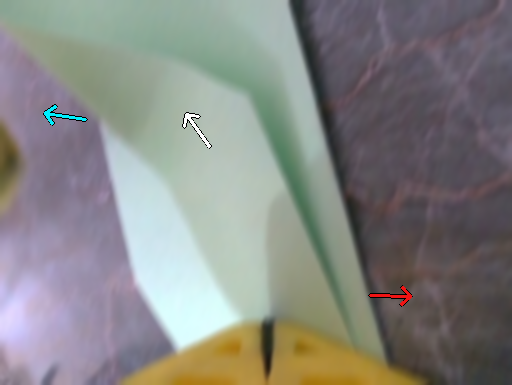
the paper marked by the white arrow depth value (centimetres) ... 10.2
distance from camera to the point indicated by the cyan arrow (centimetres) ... 18.8
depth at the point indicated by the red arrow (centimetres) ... 6.9
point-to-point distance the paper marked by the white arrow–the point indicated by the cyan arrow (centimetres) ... 11.1
